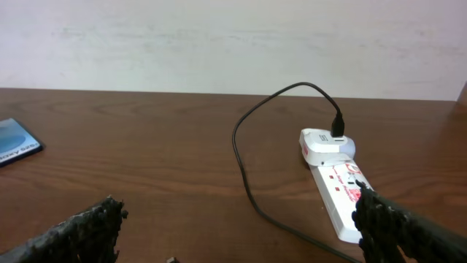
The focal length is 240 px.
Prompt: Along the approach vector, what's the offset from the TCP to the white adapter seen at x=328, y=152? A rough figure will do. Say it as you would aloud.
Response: two hundred sixteen millimetres

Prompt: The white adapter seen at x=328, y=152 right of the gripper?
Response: yes

